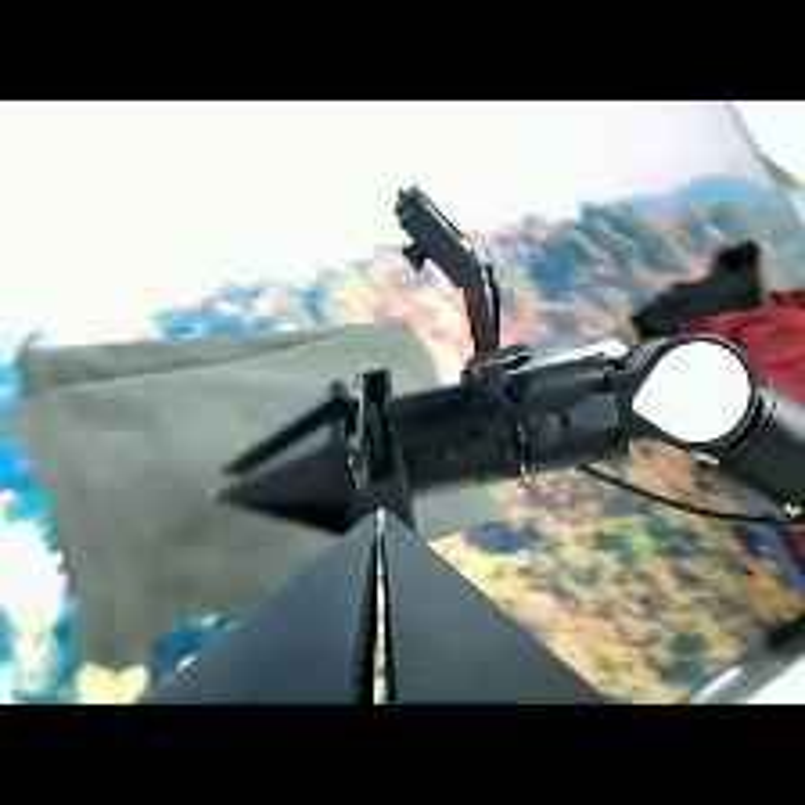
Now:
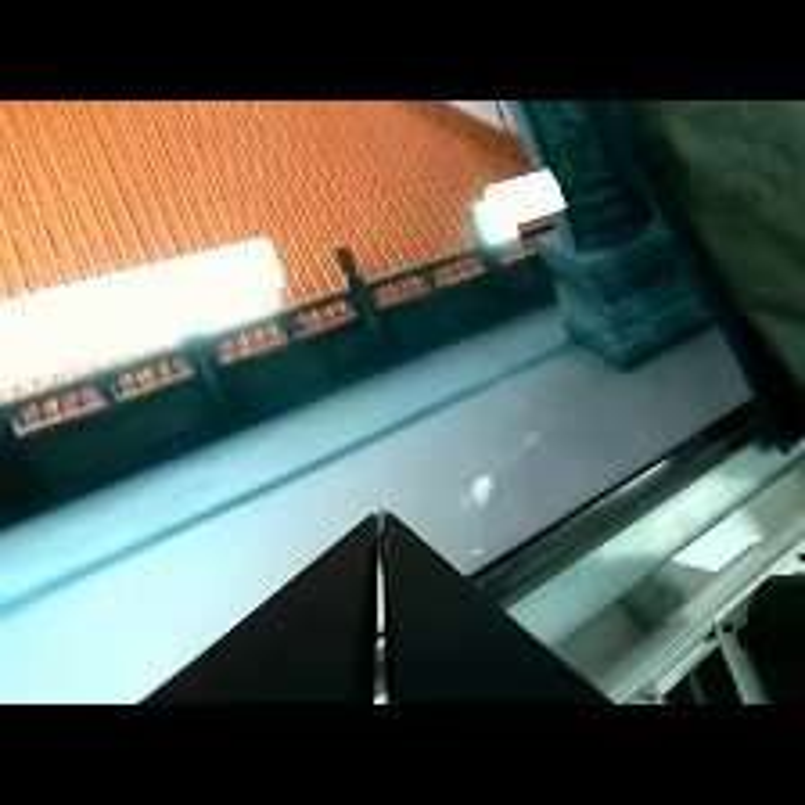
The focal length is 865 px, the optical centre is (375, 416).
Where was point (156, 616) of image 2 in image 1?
out of view
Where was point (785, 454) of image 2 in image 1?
out of view
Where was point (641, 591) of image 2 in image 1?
out of view
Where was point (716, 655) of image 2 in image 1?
out of view
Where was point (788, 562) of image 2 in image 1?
out of view
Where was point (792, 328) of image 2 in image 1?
out of view
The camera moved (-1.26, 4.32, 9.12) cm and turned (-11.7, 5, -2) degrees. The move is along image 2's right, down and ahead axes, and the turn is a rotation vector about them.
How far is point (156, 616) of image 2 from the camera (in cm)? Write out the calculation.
Same point in image 1: out of view, so can't triangulate
Depth ≈ 47.8 cm
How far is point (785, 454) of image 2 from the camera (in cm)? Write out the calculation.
Same point in image 1: out of view, so can't triangulate
Depth ≈ 79.8 cm
